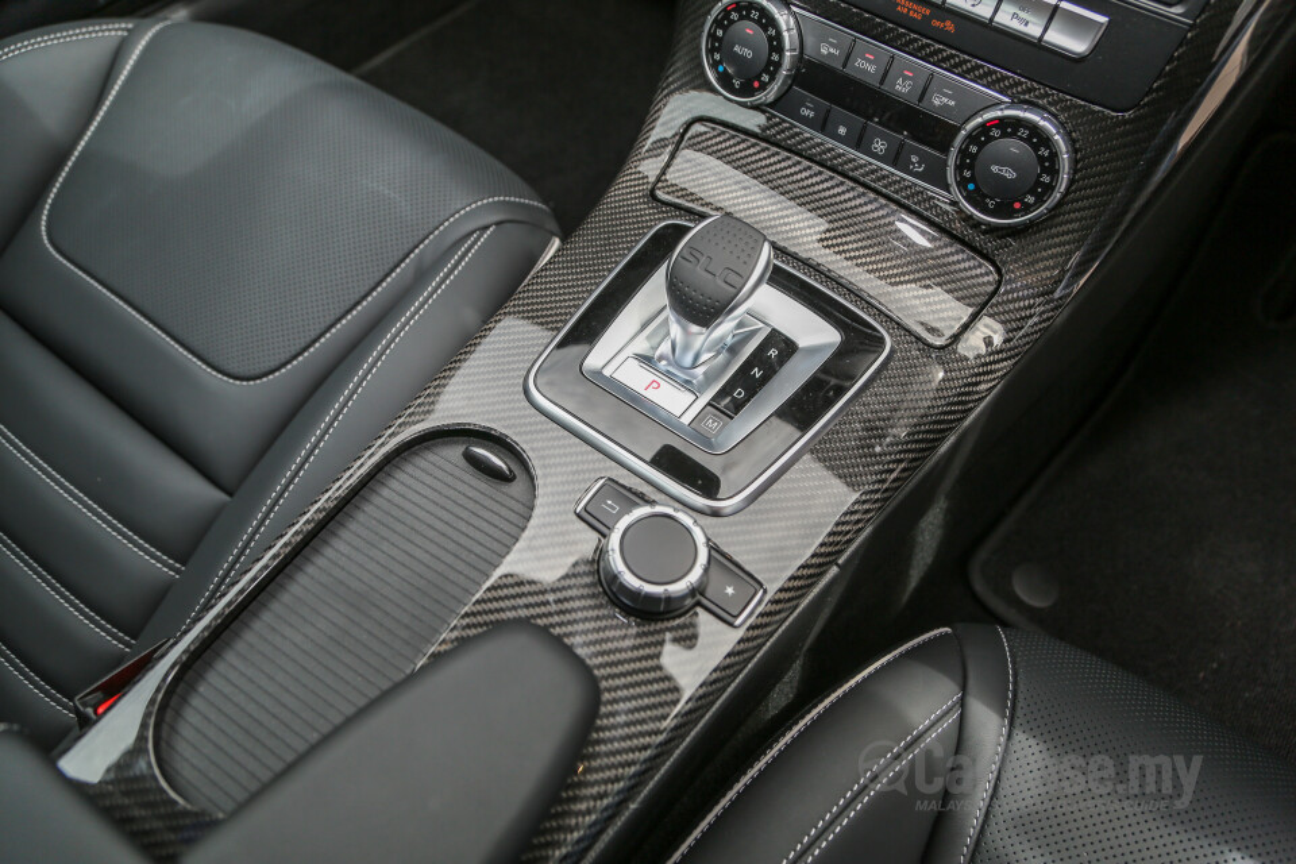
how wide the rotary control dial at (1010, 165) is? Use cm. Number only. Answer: 6
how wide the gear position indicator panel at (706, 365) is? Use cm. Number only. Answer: 13
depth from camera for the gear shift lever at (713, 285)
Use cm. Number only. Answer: 62
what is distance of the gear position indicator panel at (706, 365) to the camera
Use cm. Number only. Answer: 65
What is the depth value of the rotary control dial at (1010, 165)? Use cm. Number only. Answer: 67
